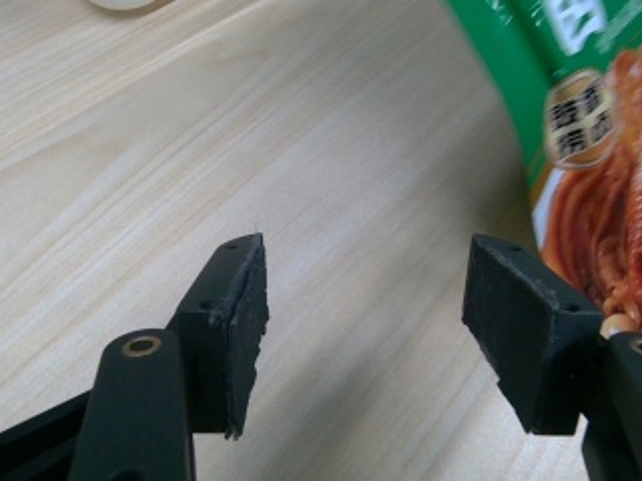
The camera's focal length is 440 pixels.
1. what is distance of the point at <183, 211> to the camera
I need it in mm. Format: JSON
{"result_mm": 165}
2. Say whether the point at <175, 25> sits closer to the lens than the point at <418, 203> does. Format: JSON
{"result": false}
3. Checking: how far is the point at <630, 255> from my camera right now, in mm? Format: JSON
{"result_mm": 137}
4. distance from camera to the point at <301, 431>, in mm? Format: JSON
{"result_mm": 130}
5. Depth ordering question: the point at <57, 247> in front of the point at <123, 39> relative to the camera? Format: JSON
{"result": true}
